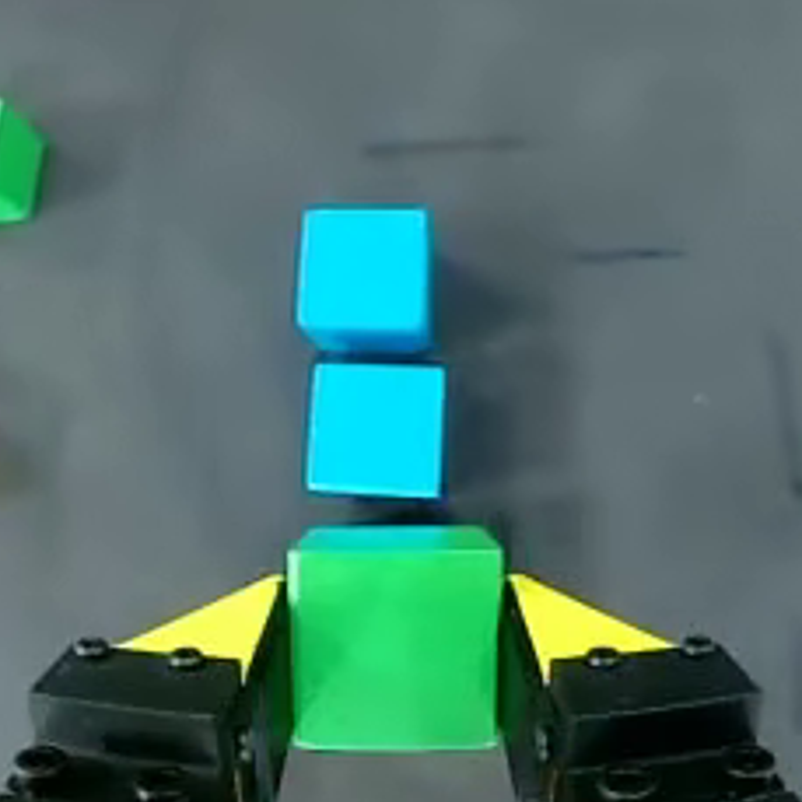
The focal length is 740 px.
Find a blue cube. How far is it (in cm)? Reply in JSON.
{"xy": [379, 415], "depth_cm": 16.8}
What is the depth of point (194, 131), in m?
0.222
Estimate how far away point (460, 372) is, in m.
0.199
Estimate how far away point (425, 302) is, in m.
0.177
